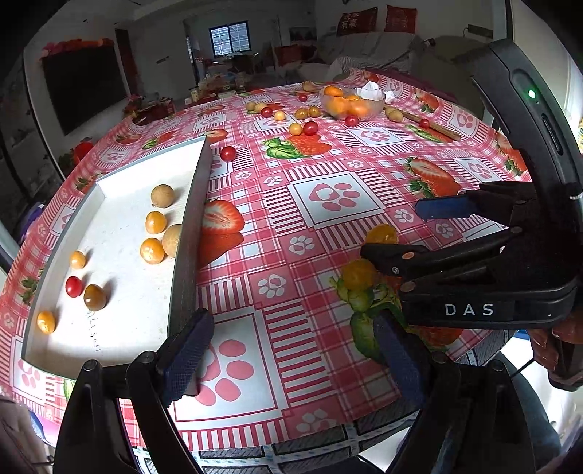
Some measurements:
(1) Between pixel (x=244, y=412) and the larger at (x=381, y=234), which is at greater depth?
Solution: The larger at (x=381, y=234)
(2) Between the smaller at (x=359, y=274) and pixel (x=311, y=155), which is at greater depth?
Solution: Pixel (x=311, y=155)
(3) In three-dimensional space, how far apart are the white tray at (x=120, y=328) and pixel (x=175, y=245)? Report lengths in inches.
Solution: 3.1in
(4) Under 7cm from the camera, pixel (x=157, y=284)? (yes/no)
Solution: No
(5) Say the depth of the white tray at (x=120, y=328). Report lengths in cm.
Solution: 12.5cm
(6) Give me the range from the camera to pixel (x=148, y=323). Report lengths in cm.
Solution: 12.9cm
